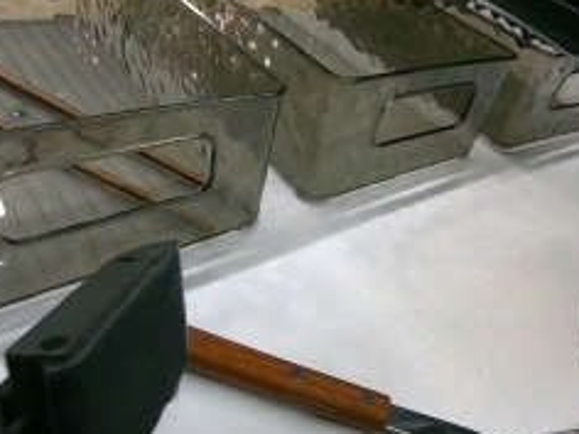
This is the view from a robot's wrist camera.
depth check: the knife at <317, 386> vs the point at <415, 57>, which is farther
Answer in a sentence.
As for the knife at <317, 386> and the point at <415, 57>, the farther away is the point at <415, 57>.
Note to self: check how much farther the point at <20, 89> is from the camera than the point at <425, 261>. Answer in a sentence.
The difference in camera distance, the point at <20, 89> minus the point at <425, 261>, is 4.8 cm.
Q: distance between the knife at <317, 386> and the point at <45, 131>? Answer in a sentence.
A string stretched from the knife at <317, 386> to the point at <45, 131> would measure 12.6 cm.
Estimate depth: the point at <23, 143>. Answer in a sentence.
Measured from the camera, the point at <23, 143> is 17.6 cm away.
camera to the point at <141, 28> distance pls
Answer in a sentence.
Relative to the camera, the point at <141, 28> sits at a depth of 32.7 cm.
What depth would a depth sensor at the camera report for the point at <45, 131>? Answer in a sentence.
Relative to the camera, the point at <45, 131> sits at a depth of 17.8 cm.
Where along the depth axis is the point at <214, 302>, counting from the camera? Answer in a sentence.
Relative to the camera, the point at <214, 302> sits at a depth of 23.2 cm.
